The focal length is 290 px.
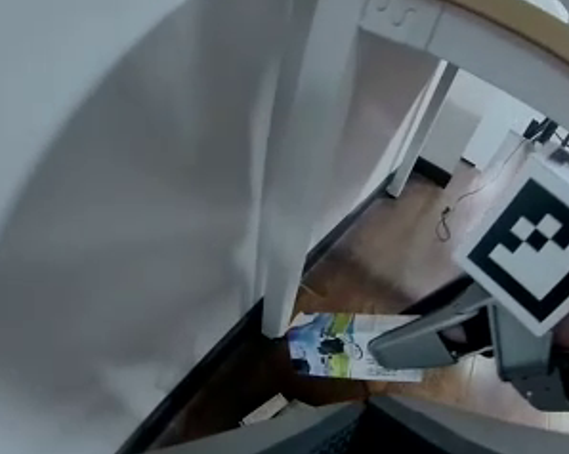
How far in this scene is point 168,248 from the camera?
0.343m

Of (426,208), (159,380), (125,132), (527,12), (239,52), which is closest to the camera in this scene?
(527,12)

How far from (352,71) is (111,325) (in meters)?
0.384

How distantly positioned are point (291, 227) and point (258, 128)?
156 mm

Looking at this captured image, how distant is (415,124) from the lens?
110.1 centimetres

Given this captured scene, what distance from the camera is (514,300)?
0.103 m

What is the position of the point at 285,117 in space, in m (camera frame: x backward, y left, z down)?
(-0.357, 0.002, -0.137)

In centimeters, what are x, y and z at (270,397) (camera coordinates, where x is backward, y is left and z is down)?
(-60.0, 4.8, 38.4)

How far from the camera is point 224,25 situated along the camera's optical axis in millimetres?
238

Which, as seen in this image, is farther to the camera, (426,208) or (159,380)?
(426,208)

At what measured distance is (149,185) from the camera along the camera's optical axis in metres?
0.276

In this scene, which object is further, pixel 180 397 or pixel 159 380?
pixel 180 397

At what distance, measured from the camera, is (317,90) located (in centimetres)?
30.6

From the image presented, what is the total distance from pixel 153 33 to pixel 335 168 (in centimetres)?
49.6

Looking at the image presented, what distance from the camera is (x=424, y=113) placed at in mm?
1112

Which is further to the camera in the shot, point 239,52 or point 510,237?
point 239,52

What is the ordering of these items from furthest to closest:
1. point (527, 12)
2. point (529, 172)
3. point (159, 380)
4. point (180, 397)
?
point (180, 397), point (159, 380), point (527, 12), point (529, 172)

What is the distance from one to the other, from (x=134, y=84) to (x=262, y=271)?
0.410m

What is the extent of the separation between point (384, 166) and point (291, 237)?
2.449ft

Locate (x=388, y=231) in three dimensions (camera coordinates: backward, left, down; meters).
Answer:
(-1.107, -0.416, 0.016)

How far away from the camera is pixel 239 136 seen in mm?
343

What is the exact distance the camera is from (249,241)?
1.624 ft

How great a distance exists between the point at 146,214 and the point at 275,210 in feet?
0.669
